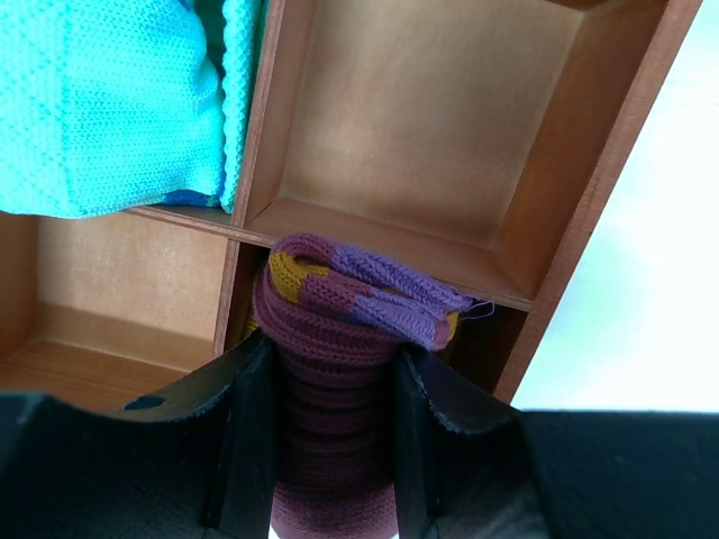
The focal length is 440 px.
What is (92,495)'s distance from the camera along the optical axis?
0.138 feet

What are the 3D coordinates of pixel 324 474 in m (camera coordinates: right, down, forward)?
(-0.009, 0.053, 0.114)

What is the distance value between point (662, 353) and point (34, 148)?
0.22 metres

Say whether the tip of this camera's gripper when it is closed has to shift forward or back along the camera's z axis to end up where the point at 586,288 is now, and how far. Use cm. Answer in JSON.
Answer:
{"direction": "forward", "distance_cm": 2.0}

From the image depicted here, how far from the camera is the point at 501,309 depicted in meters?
0.14

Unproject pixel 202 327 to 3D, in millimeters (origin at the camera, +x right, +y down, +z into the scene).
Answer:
(-64, 23, 180)

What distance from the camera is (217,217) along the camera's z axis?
121mm

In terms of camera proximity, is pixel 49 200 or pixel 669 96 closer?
pixel 49 200

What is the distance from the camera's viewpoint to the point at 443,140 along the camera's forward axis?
15.0 centimetres

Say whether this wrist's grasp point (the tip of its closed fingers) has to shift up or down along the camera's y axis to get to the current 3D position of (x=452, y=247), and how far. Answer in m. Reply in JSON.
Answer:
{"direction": "up", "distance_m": 0.026}

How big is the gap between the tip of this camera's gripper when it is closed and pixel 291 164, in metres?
0.06

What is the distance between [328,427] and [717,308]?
0.527 feet

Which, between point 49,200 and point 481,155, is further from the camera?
point 481,155

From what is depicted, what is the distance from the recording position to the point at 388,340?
0.11m

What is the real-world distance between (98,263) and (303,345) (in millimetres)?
112

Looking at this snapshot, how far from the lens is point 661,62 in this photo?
0.323 ft

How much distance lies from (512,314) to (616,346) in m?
0.08

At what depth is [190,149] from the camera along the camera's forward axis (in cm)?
10.8

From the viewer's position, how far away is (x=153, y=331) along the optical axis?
0.597 feet

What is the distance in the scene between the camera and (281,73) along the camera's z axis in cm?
11.3

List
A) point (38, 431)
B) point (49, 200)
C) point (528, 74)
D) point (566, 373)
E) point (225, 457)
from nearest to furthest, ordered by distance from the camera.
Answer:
1. point (38, 431)
2. point (225, 457)
3. point (49, 200)
4. point (528, 74)
5. point (566, 373)

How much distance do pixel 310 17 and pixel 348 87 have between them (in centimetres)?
2.3

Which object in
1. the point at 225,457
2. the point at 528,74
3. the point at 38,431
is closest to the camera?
the point at 38,431

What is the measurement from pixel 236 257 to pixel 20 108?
5.6cm

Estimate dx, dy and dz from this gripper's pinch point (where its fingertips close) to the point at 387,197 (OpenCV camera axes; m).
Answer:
(0.016, -0.045, 0.009)

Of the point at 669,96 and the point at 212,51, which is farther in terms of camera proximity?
the point at 669,96

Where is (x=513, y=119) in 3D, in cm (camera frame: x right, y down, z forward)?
(5.3, -5.1, 14.7)
